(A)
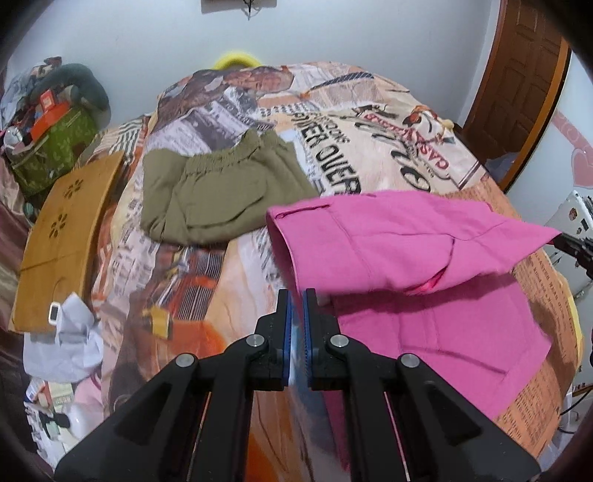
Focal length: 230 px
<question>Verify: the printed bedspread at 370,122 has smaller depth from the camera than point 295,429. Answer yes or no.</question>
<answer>no</answer>
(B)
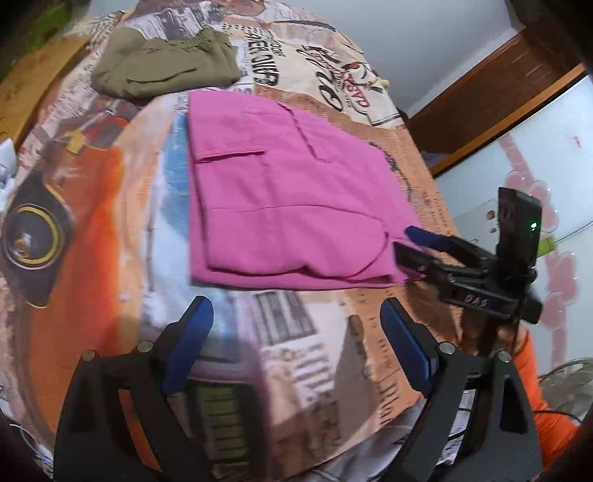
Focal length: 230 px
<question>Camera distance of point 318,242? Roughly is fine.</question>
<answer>roughly 0.14 m</answer>
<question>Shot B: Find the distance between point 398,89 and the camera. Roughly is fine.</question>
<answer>roughly 1.73 m</answer>
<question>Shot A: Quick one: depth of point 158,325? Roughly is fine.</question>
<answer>roughly 0.21 m</answer>
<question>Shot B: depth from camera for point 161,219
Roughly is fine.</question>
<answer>roughly 0.13 m</answer>
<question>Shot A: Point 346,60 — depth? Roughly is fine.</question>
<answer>roughly 1.16 m</answer>
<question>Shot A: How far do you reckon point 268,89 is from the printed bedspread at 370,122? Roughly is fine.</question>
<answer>roughly 0.31 m</answer>
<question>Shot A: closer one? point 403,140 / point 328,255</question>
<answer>point 328,255</answer>
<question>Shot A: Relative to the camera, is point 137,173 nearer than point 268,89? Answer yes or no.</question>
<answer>yes</answer>
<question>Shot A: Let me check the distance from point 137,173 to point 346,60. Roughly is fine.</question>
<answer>roughly 1.46 m</answer>
